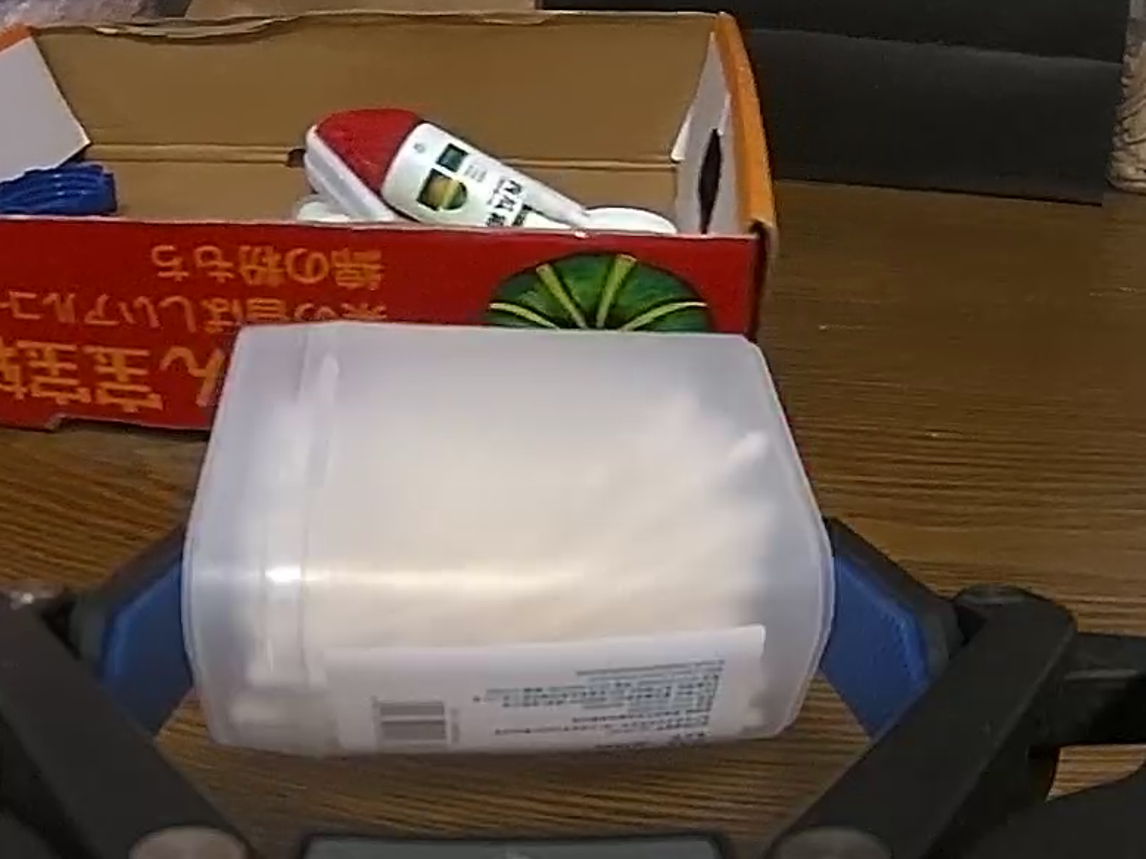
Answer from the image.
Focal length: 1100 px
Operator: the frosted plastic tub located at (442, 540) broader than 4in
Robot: Nope.
